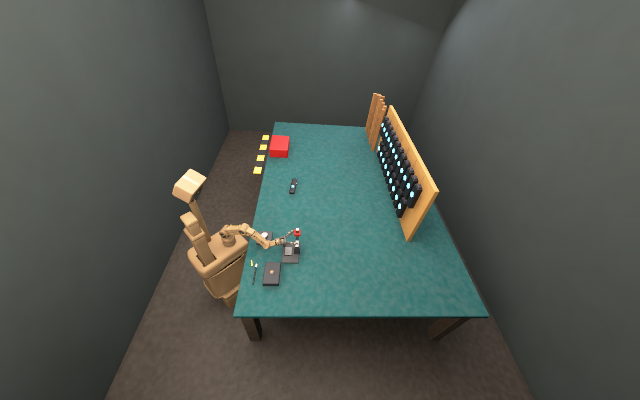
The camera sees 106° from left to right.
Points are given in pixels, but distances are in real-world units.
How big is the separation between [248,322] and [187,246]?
1.47 m

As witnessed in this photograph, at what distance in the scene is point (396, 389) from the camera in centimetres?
204.0

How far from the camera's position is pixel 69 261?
1533 millimetres

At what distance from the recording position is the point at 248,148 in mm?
4329

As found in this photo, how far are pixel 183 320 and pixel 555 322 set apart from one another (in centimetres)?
318.7

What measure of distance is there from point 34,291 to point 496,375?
3440 mm

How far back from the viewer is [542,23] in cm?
211.8

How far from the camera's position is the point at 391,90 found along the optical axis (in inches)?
168.25

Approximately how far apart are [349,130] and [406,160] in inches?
61.18

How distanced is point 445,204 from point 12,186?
402.0cm

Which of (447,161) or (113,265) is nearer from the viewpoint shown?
(113,265)

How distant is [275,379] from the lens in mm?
2023

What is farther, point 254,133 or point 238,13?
point 254,133

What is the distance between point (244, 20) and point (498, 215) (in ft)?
13.67

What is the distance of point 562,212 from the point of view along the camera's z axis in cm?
190.0

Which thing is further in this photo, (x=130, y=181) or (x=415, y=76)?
(x=415, y=76)

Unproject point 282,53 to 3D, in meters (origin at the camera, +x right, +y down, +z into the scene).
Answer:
(-0.593, -2.316, 3.820)

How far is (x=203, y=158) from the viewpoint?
11.582 ft

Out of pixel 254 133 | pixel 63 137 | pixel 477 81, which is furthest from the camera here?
pixel 254 133

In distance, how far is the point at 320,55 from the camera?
12.644 feet

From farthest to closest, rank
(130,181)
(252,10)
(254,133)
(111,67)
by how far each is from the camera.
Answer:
1. (254,133)
2. (252,10)
3. (130,181)
4. (111,67)

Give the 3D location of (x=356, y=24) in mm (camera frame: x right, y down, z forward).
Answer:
(540, -2598, 3577)

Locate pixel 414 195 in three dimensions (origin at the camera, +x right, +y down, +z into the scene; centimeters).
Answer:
(75.7, -3.6, 193.5)
